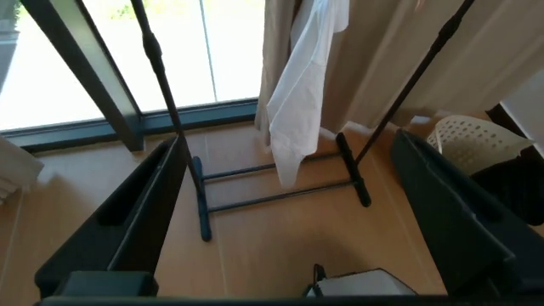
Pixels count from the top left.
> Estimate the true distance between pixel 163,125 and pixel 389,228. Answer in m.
Close to 1.21 m.
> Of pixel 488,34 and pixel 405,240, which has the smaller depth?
Pixel 488,34.
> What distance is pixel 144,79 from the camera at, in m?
Its depth is about 1.29 m.
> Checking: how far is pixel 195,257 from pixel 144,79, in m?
About 0.83 m, straight-line.
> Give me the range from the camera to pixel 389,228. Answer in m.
Roughly 1.26 m from the viewpoint.
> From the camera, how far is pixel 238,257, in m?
Roughly 1.16 m from the viewpoint.
